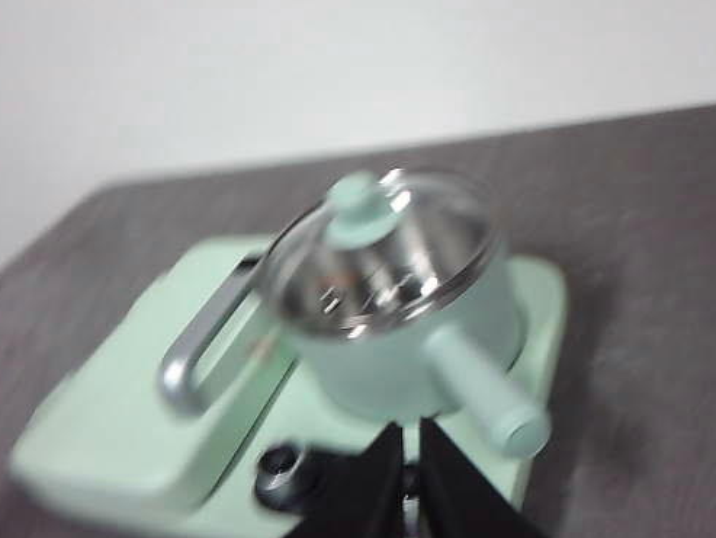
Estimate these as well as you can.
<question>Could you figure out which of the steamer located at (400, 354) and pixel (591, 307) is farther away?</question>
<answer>pixel (591, 307)</answer>
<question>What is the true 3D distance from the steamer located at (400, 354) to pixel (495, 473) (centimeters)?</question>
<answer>about 8.4 cm</answer>
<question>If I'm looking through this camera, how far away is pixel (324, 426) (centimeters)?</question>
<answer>about 42.8 cm</answer>
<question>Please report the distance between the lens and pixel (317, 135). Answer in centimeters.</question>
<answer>about 91.3 cm</answer>
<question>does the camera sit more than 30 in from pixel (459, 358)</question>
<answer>no</answer>
